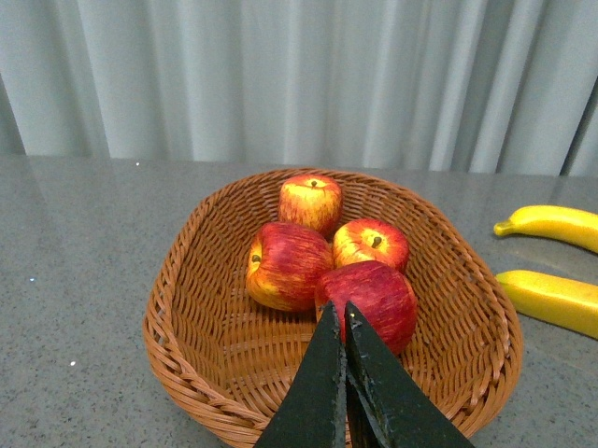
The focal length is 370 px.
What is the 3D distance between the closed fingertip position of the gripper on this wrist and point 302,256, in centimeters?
17.5

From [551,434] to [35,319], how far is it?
395 millimetres

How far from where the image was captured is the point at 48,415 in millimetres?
237

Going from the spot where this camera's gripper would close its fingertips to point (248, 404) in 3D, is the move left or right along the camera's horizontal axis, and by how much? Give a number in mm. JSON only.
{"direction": "left", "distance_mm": 41}

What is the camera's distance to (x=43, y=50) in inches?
23.32

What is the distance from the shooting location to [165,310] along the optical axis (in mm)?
229

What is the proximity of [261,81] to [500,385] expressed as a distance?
1.878ft

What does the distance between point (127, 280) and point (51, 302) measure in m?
0.064

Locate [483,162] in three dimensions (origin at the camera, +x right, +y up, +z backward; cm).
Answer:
(32.9, 11.9, -66.0)

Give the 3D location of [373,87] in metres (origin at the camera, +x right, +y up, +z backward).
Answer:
(0.122, 0.232, -0.607)

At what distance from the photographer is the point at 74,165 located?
0.630 m

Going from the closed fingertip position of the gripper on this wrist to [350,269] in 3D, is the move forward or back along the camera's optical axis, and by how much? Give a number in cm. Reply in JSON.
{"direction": "forward", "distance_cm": 15.2}

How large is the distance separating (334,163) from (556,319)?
45.7cm

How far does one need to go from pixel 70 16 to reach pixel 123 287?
0.481 meters

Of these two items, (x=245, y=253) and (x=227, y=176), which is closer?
(x=245, y=253)

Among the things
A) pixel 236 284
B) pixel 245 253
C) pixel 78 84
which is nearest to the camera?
pixel 236 284

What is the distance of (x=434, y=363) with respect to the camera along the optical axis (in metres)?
0.266

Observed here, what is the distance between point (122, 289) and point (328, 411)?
0.331m

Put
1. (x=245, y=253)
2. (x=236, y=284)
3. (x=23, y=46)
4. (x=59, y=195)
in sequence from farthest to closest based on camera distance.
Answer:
(x=23, y=46)
(x=59, y=195)
(x=245, y=253)
(x=236, y=284)

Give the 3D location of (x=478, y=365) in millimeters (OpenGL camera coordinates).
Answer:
(105, -79, -216)

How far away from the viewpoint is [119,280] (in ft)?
1.180

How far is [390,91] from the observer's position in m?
0.604

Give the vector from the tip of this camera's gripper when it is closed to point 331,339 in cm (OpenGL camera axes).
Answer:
(-0.2, -0.3, 1.9)

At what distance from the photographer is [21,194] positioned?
52.4cm

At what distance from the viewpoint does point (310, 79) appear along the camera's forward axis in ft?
1.983

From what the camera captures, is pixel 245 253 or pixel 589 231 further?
pixel 589 231

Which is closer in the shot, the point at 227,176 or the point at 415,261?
the point at 415,261
